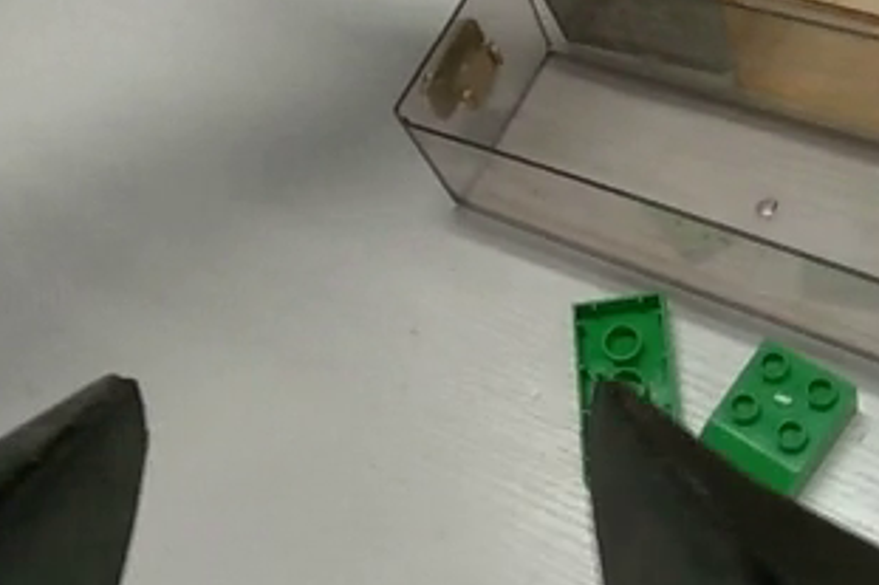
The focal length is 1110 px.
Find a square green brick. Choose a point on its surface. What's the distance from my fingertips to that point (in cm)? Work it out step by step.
Where the fingertips would meet: pixel (363, 408), depth ≈ 14.9 cm
Square green brick: pixel (784, 416), depth ≈ 33.6 cm
Ahead = object depth - fingertip depth = 33.6 - 14.9 = 18.7 cm
Right of the fingertips ≈ 12.0 cm
Down from the fingertips ≈ 2.4 cm
Distance = √(ahead² + right² + down²) = √(18.7² + 12.0² + 2.4²) = 22.3 cm
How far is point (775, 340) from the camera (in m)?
0.346
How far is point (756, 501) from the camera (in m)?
0.102
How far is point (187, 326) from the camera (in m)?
0.455
